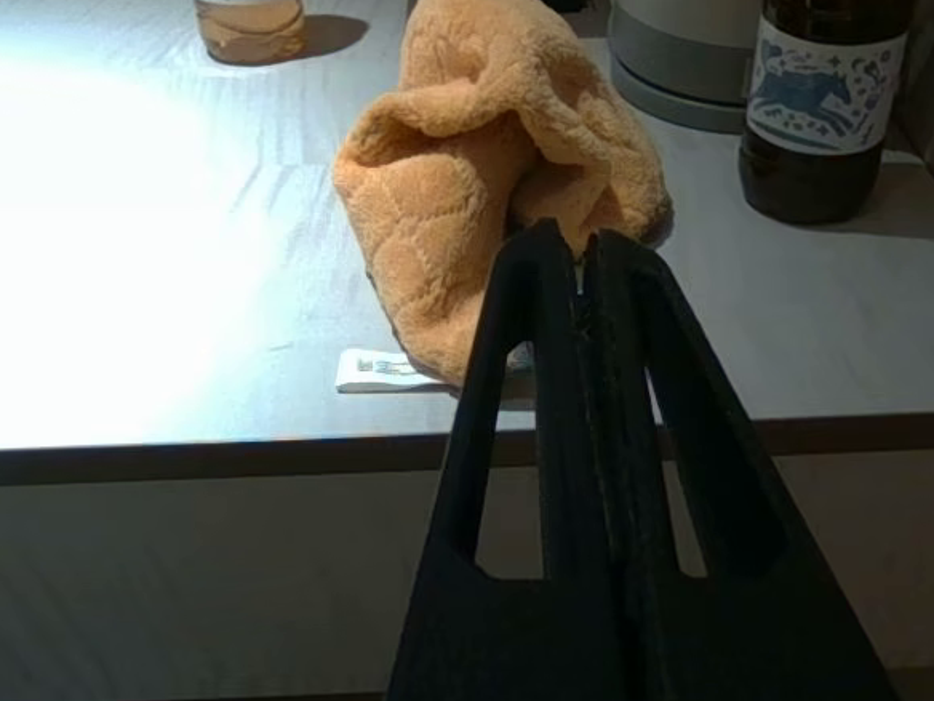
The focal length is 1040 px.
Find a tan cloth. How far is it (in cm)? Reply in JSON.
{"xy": [504, 140], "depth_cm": 42.9}
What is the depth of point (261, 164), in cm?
53.5
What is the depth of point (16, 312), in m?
0.44
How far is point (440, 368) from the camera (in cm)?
39.2
